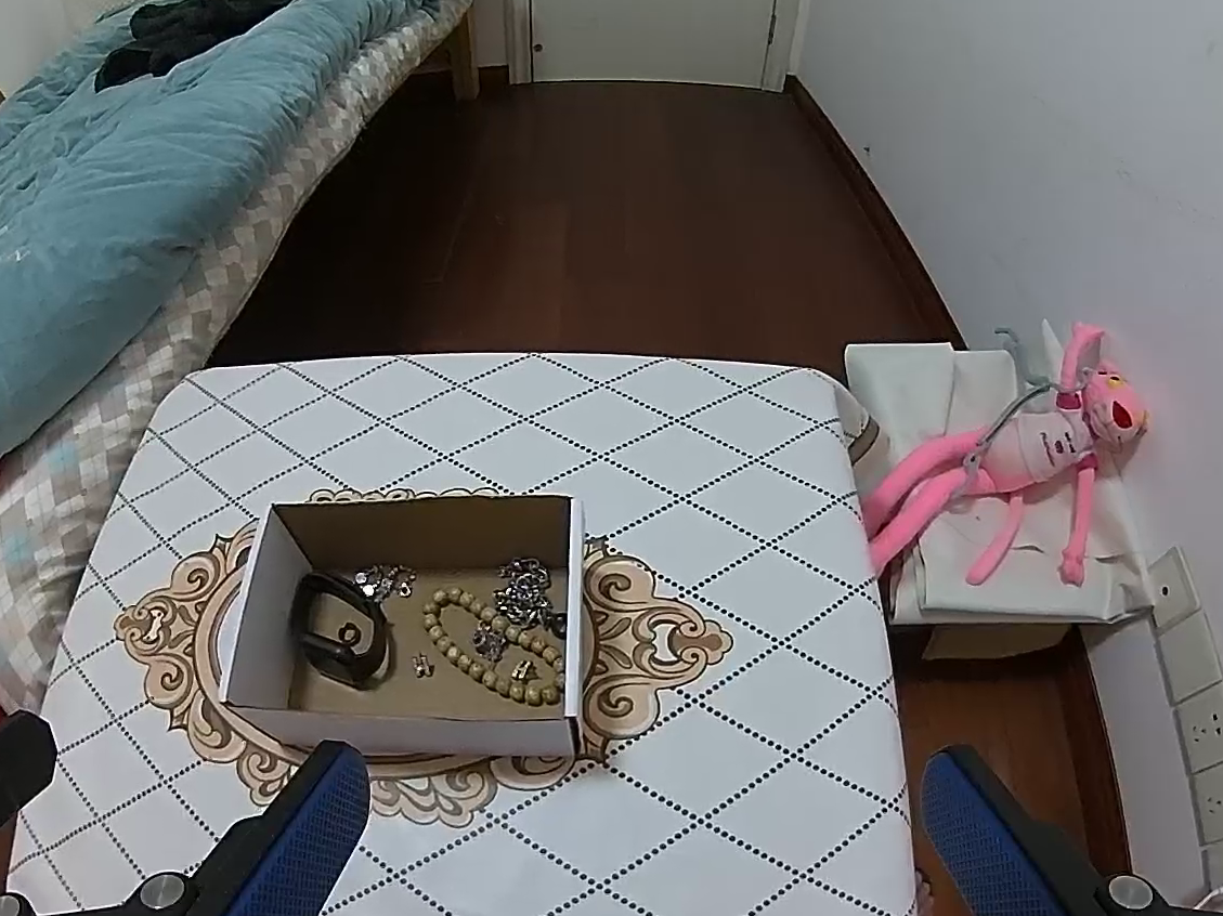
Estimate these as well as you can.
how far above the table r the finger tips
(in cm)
I'd estimate 22 cm.
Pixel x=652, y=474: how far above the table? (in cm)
Its height is 0 cm.
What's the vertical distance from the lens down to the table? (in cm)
It's 35 cm up.
